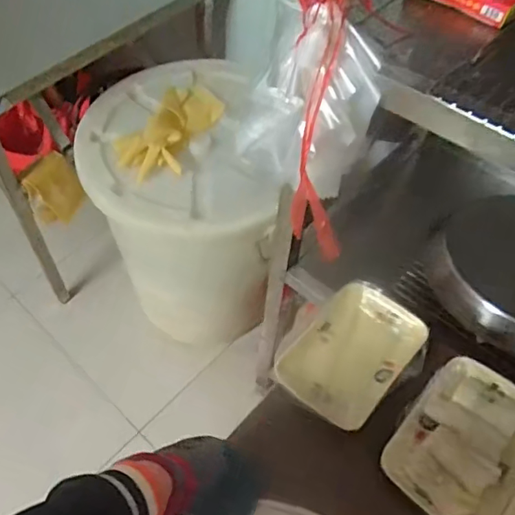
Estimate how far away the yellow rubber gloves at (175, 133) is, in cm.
110.6
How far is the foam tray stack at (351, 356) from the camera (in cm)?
64.3
